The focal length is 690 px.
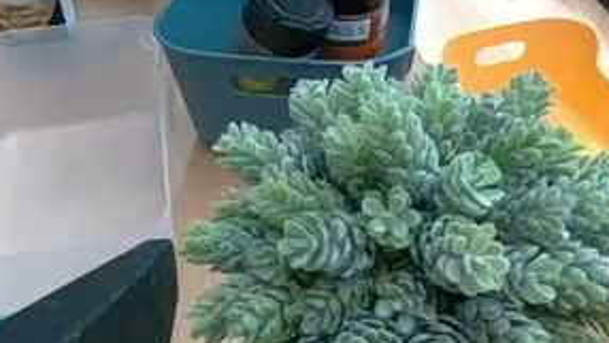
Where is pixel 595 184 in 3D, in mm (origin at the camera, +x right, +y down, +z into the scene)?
(93, 4, 219)

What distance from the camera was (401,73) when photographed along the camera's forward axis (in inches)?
14.33

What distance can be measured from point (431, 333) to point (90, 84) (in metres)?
0.307

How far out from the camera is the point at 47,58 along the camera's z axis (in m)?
0.414

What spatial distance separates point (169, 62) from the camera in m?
0.370

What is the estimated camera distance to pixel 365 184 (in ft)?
0.676

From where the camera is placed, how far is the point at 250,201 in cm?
21.8

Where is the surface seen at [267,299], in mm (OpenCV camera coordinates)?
(-11, 38, 207)

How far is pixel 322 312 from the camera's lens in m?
0.201

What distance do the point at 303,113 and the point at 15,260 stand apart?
13.4 cm

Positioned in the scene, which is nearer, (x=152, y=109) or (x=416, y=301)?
(x=416, y=301)

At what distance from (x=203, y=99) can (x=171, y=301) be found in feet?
0.912

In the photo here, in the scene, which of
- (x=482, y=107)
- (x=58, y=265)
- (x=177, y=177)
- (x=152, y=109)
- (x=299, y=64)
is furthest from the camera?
(x=152, y=109)

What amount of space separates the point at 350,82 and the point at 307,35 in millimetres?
124

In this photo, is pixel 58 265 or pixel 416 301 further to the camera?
pixel 58 265

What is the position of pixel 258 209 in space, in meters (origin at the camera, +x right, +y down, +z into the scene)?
(-0.014, 0.012, 0.214)

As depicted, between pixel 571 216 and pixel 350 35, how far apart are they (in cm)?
18.3

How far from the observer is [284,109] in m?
0.369

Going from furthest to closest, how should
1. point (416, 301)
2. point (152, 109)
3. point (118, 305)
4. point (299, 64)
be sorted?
point (152, 109)
point (299, 64)
point (416, 301)
point (118, 305)

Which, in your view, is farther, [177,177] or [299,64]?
[177,177]

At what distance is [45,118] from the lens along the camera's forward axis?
1.432 feet

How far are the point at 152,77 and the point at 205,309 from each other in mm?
239

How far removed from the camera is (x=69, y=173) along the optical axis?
407 millimetres
